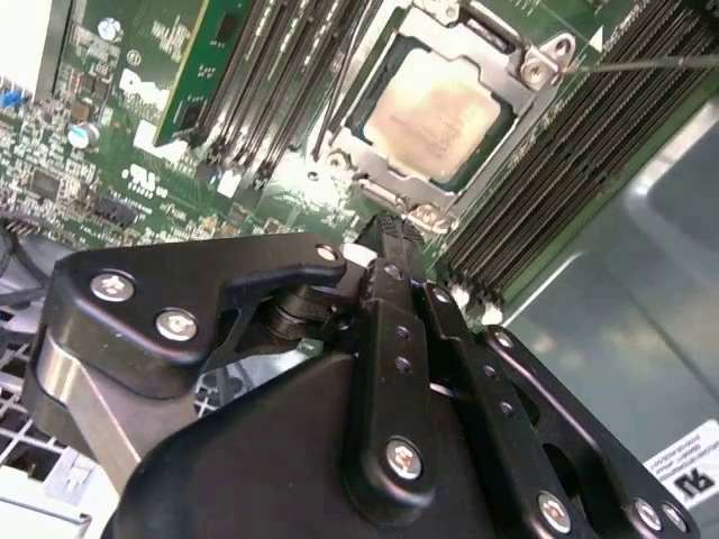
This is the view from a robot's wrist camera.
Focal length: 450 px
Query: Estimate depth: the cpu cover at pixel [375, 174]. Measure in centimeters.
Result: 18.7 cm.
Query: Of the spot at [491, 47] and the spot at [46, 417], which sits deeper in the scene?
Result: The spot at [491, 47].
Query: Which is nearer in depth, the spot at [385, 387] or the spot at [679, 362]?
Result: The spot at [385, 387].
